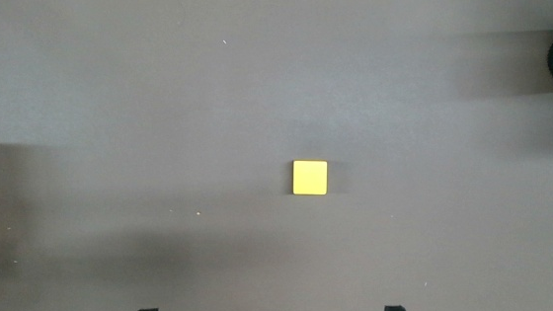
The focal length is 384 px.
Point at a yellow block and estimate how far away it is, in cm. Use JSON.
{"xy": [310, 177], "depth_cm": 56.5}
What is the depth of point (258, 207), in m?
0.618
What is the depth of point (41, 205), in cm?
61.6
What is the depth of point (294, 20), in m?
0.593
